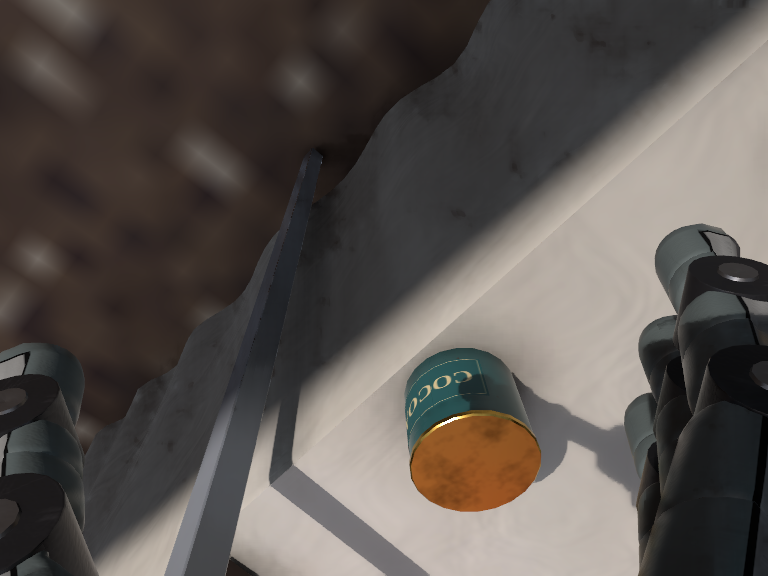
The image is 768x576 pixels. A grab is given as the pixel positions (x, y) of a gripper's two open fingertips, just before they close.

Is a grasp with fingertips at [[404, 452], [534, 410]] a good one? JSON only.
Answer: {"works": true}

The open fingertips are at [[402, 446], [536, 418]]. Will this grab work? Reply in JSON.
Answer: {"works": true}

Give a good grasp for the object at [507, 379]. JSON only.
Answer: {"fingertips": [[401, 445], [536, 418]]}

